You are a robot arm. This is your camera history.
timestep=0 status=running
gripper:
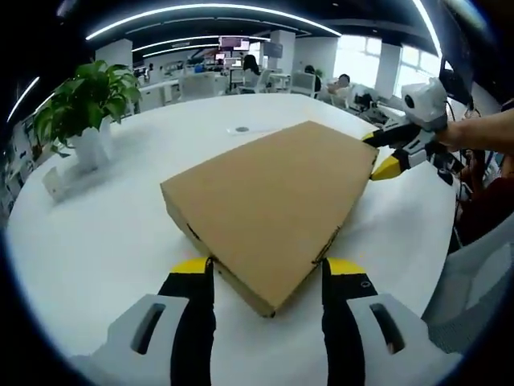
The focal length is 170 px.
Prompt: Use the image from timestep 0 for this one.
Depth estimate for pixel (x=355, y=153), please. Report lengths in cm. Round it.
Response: 22 cm.

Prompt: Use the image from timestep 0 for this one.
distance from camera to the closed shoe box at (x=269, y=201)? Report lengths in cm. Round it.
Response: 14 cm.

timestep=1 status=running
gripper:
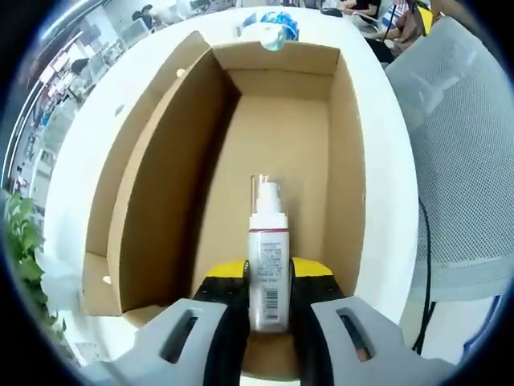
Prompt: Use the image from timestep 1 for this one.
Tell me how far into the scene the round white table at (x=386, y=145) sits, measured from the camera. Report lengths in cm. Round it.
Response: 19 cm.

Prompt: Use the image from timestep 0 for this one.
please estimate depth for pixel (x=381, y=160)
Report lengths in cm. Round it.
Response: 42 cm.

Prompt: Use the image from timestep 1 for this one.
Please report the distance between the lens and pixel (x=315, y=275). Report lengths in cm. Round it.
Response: 8 cm.

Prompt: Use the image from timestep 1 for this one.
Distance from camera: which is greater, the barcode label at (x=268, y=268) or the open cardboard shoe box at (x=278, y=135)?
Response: The open cardboard shoe box.

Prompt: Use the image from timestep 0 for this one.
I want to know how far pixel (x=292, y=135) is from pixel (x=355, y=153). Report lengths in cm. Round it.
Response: 10 cm.

